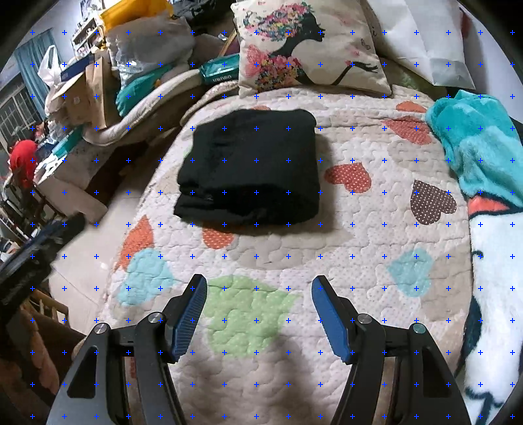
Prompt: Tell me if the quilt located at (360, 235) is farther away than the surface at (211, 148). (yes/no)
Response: no

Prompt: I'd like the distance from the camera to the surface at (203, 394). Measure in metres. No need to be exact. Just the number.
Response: 0.13

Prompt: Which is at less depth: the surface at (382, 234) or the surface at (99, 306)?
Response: surface at (382, 234)

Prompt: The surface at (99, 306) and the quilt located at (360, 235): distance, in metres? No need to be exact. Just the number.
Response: 0.37

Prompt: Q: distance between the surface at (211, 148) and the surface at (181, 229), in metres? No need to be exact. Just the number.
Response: 0.11

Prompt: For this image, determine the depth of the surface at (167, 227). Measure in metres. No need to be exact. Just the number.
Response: 0.25

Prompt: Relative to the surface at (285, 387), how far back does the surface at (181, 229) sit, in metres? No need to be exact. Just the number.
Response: 0.12

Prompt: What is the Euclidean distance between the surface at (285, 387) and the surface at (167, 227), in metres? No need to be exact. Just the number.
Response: 0.23

